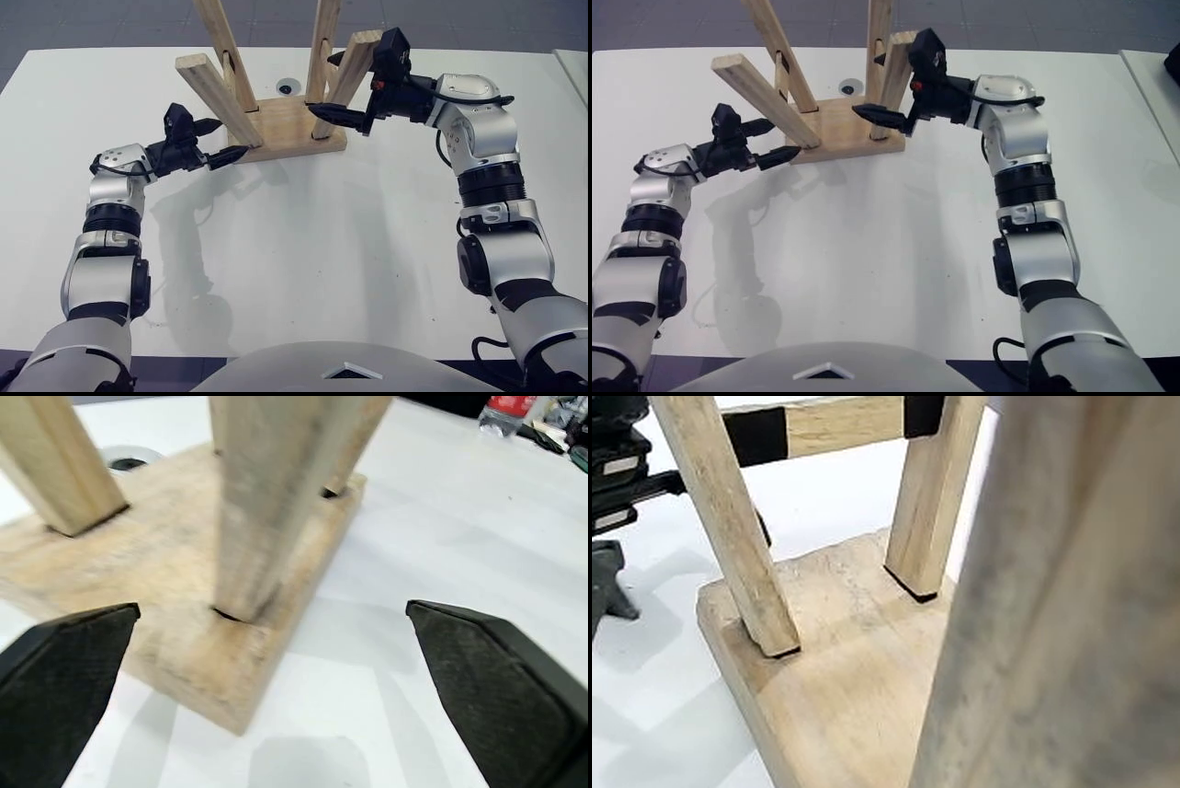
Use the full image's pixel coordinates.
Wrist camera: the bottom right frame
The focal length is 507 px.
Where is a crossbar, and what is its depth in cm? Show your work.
Location: (839, 421)
Opposite edges: (833, 396), (840, 450)
Span in pixels = sqrt((840 - 833)^2 + (450 - 396)^2) = 54 px
Real span: about 2.5 cm
Depth = focal length * real span / span in pixels = 507 * 2.5 / 54 = 23.5 cm
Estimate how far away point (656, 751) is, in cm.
23.4
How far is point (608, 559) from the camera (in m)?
0.092
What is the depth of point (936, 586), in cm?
30.4
